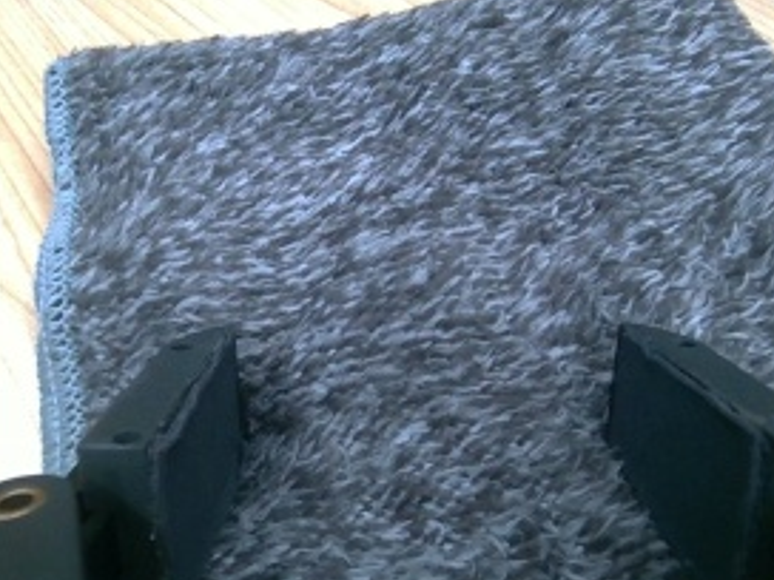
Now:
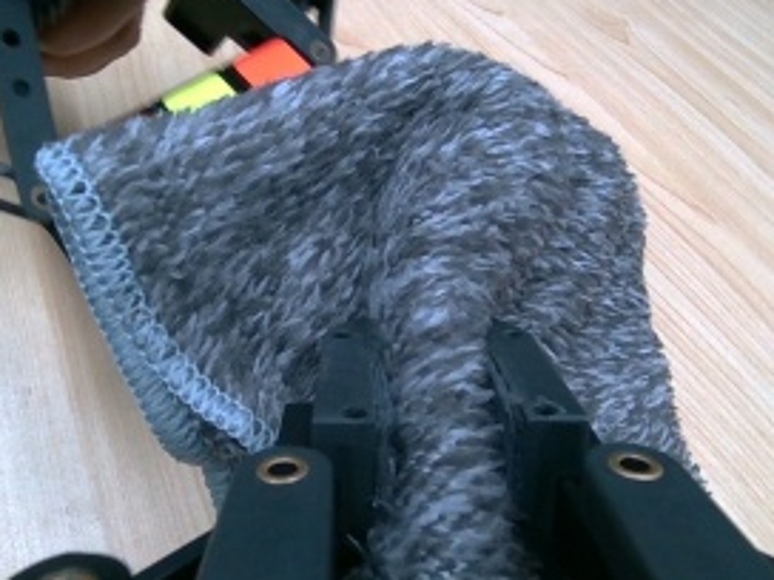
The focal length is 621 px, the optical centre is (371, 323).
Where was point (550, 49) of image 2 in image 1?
out of view
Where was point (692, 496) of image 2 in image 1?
on the gripper
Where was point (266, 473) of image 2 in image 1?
on the gripper
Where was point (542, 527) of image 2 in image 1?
on the gripper
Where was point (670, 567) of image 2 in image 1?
on the gripper
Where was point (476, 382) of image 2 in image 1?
moved
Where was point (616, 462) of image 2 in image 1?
on the gripper
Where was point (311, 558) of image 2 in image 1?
on the gripper
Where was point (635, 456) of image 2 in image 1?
on the gripper
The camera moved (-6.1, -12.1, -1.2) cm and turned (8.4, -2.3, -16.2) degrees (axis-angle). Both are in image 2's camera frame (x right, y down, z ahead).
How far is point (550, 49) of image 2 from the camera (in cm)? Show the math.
Match in image 1: out of view, so can't triangulate
Depth by eye ≈ 34.7 cm
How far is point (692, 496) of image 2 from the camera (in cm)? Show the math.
Match in image 1: it moves with the camera, so can't triangulate
Depth by eye ≈ 6.4 cm
